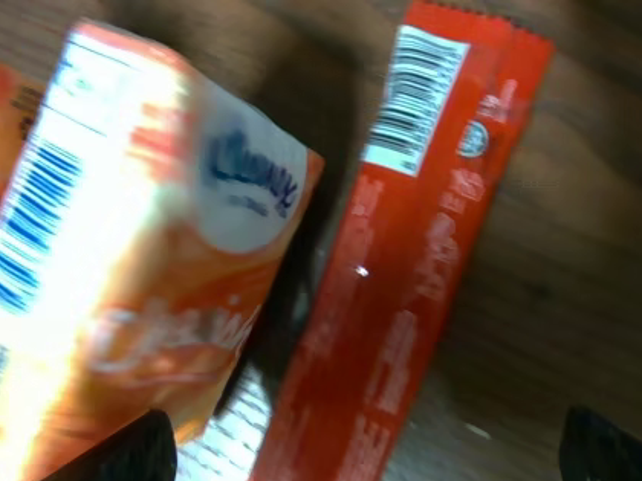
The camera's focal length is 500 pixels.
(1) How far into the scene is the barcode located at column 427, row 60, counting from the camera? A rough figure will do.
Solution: Roughly 11 centimeters.
